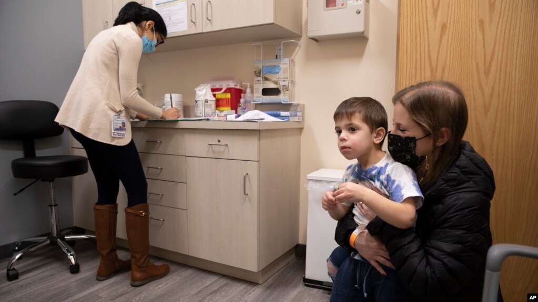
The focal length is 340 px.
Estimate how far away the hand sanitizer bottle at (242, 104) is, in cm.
223.4
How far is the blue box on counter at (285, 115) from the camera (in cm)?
201.4
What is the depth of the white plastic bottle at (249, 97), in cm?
223.4
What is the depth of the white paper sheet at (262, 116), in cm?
182.4
